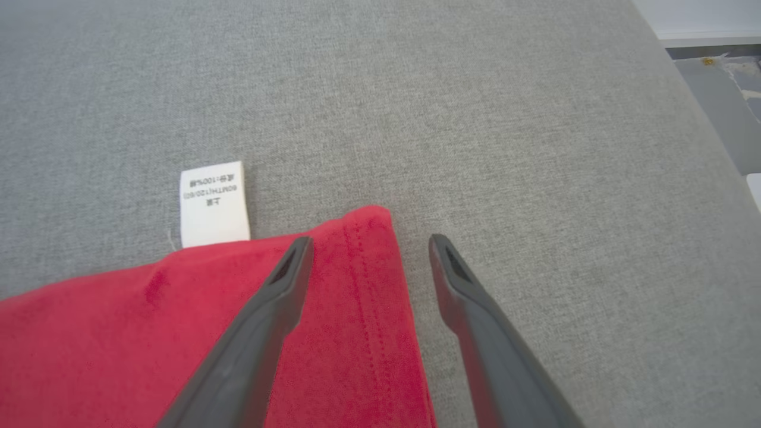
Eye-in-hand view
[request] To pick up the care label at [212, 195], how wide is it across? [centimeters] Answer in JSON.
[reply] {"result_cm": 2.6}
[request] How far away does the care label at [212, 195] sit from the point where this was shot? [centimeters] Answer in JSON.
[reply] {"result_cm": 11.5}
